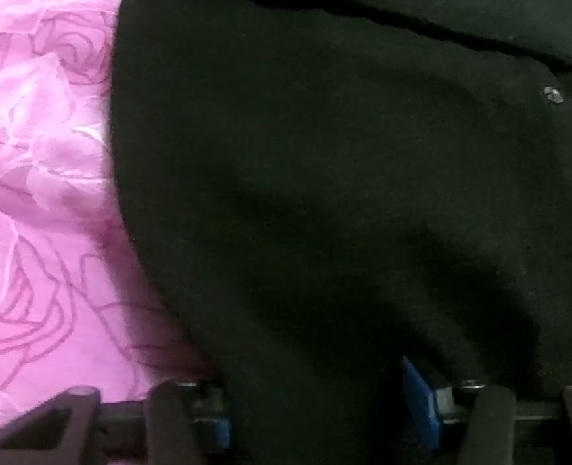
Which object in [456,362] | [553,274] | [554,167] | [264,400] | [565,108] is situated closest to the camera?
[264,400]

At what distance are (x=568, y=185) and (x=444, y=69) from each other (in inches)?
3.19

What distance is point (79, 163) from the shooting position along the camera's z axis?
0.504 ft

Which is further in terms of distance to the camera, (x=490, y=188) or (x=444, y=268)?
(x=490, y=188)

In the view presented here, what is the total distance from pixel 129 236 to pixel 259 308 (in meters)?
0.043

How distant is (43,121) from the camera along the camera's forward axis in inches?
6.28

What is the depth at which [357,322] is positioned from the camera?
0.463ft

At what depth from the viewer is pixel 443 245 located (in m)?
0.157

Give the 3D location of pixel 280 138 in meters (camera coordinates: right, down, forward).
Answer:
(-0.002, -0.033, 0.169)

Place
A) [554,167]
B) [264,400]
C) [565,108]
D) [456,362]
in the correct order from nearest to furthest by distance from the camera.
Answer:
[264,400]
[456,362]
[554,167]
[565,108]

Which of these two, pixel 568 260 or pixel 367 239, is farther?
pixel 568 260

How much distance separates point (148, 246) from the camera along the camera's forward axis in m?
0.137

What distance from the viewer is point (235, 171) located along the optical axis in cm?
15.6

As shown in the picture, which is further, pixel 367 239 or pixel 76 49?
pixel 76 49

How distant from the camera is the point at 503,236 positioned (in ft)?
0.558

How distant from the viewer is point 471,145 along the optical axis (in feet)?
0.638

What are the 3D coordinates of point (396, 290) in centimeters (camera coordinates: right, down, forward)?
(3.4, 1.8, 14.7)

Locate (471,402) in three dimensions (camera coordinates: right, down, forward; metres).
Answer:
(0.040, 0.037, 0.095)

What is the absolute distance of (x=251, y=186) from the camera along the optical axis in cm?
15.3

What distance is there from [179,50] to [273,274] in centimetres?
10.1

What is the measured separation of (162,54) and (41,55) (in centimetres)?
5.6

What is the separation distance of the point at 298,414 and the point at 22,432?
75 millimetres

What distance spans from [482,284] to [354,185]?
0.055m
